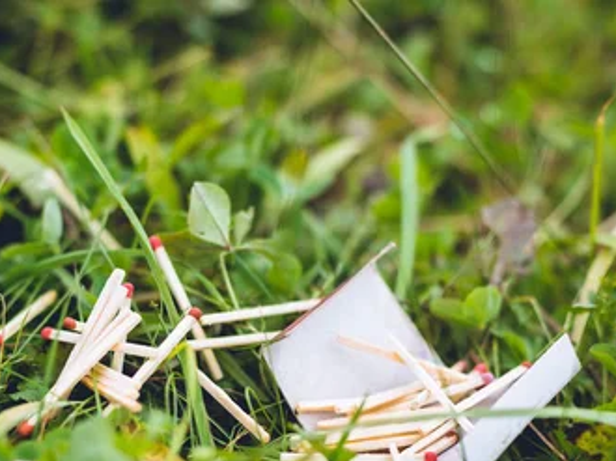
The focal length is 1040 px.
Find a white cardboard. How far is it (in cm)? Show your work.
Position in the image: (372, 374)
Edge pixels: (286, 329), (529, 419)
Apparent size = sqrt((529 - 286)^2 + (419 - 329)^2) = 259 px
Real size ≈ 6.5 cm
Depth = focal length * real size / apparent size = 1040 * 6.5 / 259 = 26.1 cm
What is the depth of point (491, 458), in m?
0.243
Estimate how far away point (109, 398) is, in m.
0.244
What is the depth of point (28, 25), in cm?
35.6
